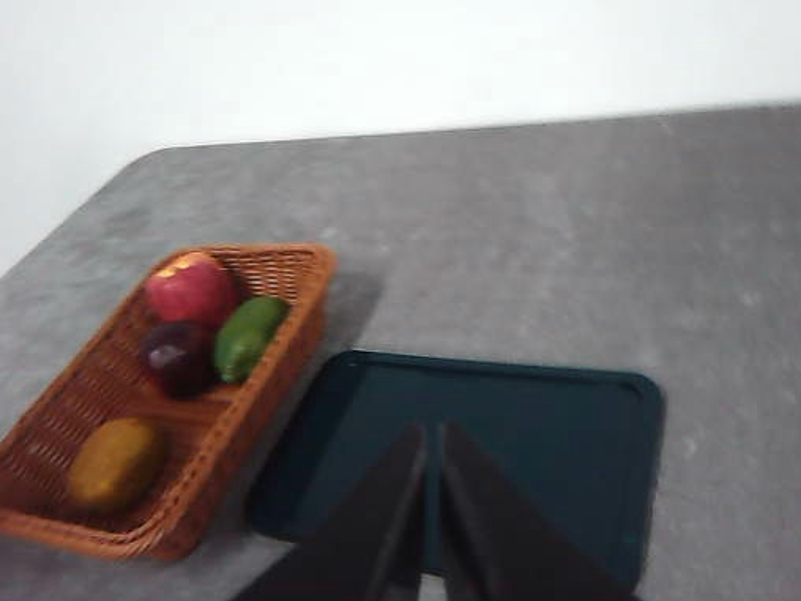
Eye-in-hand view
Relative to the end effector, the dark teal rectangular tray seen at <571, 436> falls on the right.
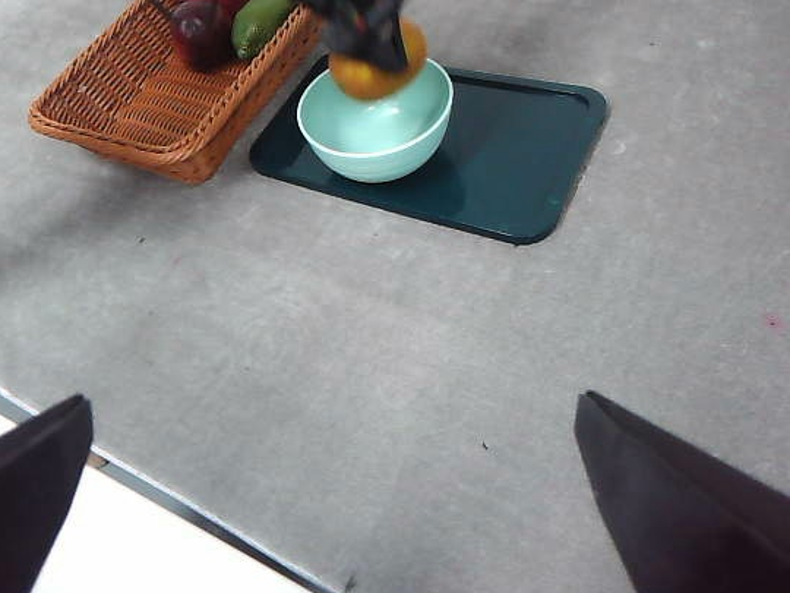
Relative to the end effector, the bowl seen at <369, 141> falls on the right.
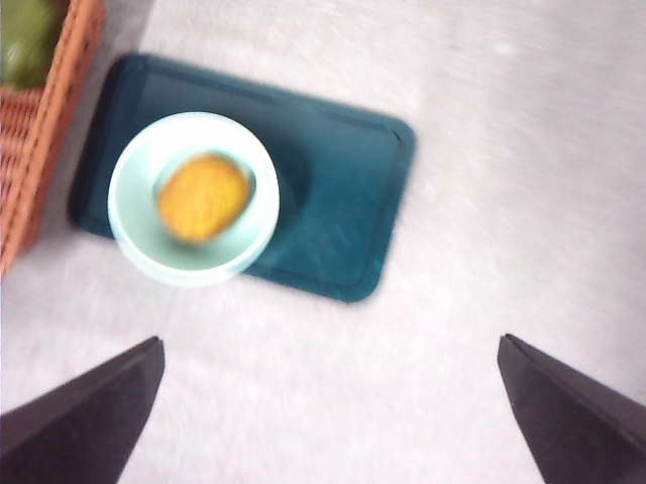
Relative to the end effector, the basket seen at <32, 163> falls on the left.
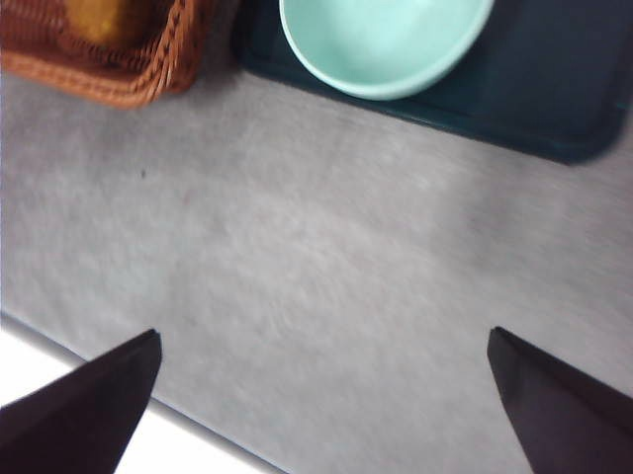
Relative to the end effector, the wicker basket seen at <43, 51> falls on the left.
